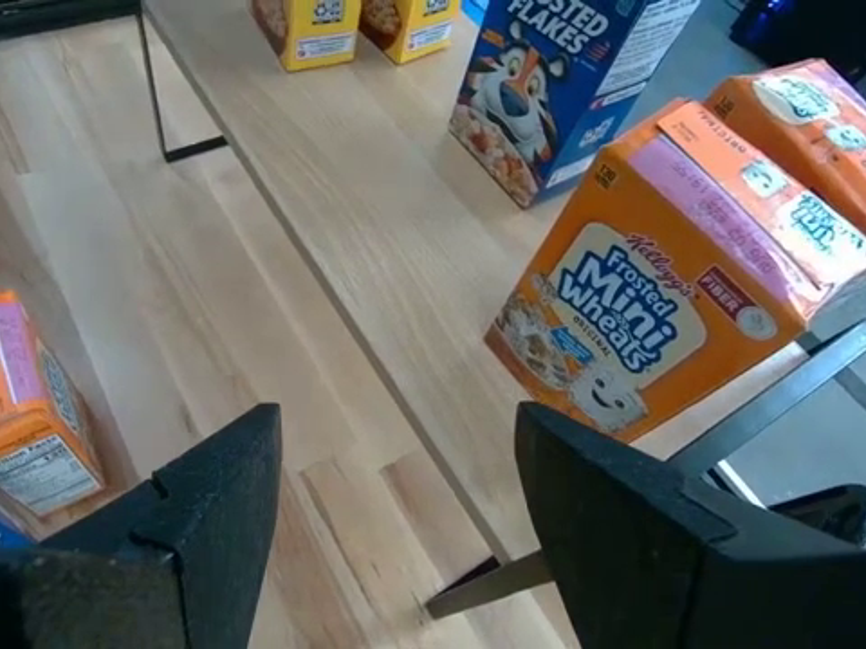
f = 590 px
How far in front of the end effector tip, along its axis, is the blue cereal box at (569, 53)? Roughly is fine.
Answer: Approximately 178 mm
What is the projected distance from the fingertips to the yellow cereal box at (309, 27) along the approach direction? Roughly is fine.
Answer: Approximately 266 mm
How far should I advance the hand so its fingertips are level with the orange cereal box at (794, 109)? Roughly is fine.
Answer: Approximately 97 mm
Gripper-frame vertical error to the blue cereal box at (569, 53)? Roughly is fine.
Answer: 77 mm up
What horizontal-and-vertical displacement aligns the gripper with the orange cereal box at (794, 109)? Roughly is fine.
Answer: 127 mm to the right, 55 mm up
